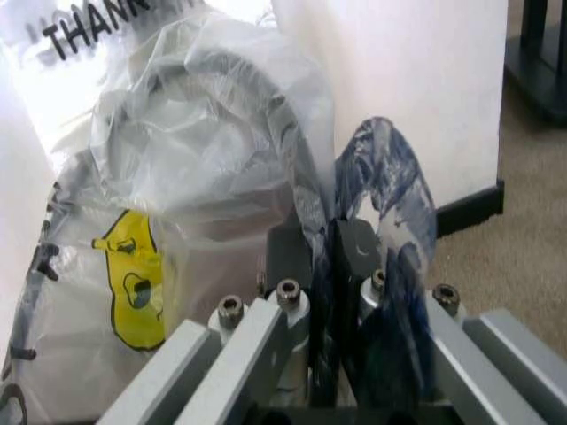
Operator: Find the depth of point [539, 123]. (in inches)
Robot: Maybe 26.7 inches.
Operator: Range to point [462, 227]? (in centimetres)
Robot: 55.8 centimetres from the camera.
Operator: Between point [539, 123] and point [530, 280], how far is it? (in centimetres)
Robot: Estimated: 40.3 centimetres.
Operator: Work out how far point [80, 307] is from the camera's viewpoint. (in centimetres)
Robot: I'd estimate 18.2 centimetres.
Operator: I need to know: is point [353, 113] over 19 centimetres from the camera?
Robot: Yes.
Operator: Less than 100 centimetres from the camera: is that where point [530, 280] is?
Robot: Yes.
